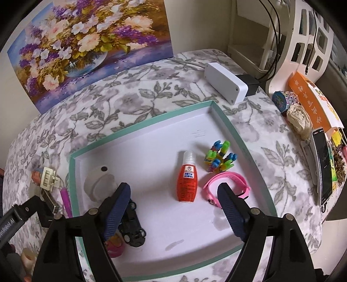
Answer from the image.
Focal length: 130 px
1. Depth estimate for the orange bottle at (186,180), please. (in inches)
approximately 6.8 inches
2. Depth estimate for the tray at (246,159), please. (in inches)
approximately 7.1 inches
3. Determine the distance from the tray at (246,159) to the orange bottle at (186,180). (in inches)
approximately 3.9 inches
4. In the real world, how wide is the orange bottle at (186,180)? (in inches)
approximately 1.0 inches
